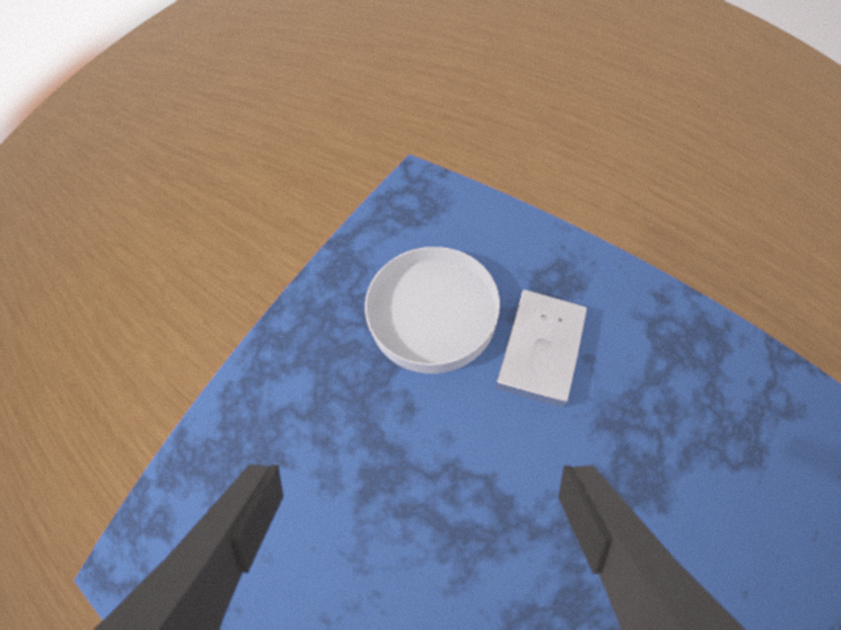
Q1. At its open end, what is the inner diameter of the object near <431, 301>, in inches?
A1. 4.8 inches

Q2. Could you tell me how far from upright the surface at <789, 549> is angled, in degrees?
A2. 90 deg

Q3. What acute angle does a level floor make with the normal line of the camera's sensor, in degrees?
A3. 62 deg

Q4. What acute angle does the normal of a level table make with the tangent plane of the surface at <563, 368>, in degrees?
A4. 90 deg

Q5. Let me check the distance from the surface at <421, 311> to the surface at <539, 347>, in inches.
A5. 4.6 inches

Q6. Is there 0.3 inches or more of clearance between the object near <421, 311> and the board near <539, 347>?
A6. yes

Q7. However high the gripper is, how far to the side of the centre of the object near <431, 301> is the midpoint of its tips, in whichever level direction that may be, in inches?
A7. 7.3 inches

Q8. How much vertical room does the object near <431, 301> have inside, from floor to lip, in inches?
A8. 0.8 inches

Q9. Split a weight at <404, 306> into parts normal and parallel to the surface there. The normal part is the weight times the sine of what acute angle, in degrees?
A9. 90 deg

